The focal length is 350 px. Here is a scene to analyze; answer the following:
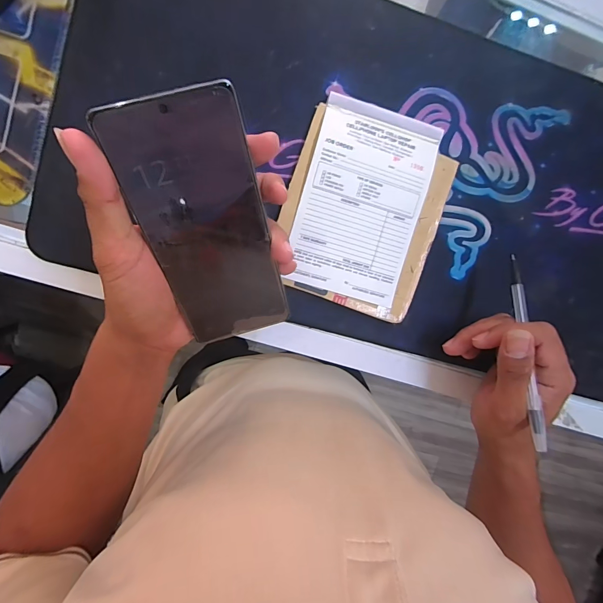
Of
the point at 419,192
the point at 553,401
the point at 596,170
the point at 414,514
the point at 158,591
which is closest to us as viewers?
the point at 158,591

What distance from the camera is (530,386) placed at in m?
0.268

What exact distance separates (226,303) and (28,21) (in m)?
0.279

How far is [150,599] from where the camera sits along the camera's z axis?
0.539 ft

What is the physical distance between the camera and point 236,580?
0.172m

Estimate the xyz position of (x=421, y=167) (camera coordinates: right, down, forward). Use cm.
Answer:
(10.5, -11.8, 31.0)

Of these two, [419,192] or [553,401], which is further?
[419,192]

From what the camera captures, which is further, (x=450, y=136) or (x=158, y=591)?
(x=450, y=136)

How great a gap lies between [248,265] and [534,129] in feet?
0.995

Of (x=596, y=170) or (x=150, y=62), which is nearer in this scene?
(x=150, y=62)

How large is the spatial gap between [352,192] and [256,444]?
22.1cm

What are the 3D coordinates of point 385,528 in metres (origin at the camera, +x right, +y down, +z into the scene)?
(0.050, 0.136, 0.211)

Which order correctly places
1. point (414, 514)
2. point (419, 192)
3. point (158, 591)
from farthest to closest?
point (419, 192) > point (414, 514) > point (158, 591)

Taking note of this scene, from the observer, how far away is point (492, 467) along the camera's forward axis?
330 millimetres

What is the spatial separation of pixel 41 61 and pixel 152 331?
24.6 centimetres

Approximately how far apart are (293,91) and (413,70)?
109 millimetres

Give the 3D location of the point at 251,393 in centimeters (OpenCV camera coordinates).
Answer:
(-5.2, 9.5, 36.4)

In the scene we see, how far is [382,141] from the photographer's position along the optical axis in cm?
30.7

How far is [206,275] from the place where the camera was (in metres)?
0.245

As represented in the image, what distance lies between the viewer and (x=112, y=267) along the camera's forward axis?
205 mm

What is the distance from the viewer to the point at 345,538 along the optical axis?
201 mm

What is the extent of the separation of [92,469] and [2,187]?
0.243m

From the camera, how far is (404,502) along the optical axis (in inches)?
9.30
